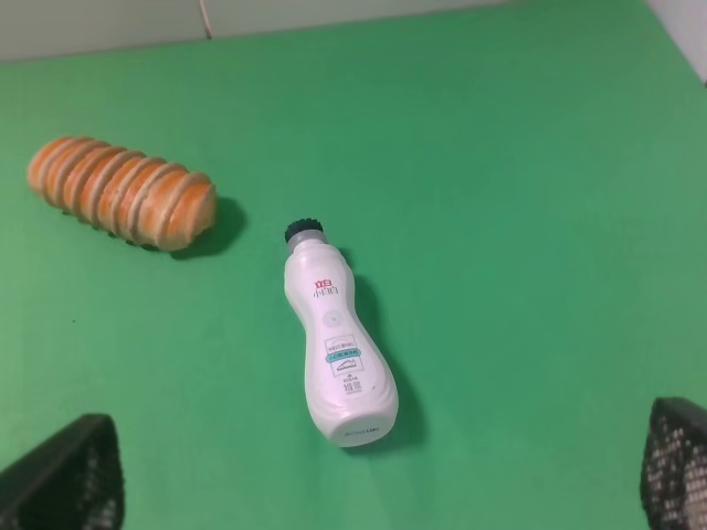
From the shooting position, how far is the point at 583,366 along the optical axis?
38.5cm

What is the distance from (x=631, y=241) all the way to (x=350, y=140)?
219 mm

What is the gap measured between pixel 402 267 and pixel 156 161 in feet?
0.603

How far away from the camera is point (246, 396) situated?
385 mm

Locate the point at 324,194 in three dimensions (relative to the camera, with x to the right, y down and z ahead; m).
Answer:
(-0.020, -0.055, 0.489)

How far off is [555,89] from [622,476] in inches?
12.97

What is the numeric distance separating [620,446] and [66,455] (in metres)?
0.323

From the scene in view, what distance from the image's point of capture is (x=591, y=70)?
0.565 meters

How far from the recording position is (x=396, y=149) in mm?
517

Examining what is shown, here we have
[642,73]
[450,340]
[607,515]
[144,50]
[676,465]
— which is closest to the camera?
[676,465]

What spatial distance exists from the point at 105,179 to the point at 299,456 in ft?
0.750

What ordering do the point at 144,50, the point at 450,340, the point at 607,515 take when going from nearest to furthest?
the point at 607,515 → the point at 450,340 → the point at 144,50

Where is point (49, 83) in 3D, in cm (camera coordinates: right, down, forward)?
(-26.9, -16.6, 59.9)

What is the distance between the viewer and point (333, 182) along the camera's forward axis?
1.629 ft

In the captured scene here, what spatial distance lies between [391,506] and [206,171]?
0.292m

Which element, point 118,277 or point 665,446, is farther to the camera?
point 118,277

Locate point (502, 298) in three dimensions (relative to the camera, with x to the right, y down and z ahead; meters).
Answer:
(0.095, 0.018, 0.419)

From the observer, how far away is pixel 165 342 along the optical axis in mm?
414

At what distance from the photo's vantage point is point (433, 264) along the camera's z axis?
0.440 metres

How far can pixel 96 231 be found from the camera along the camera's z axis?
18.81 inches

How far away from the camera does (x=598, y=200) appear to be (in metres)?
0.469

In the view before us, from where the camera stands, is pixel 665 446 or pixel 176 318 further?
pixel 176 318
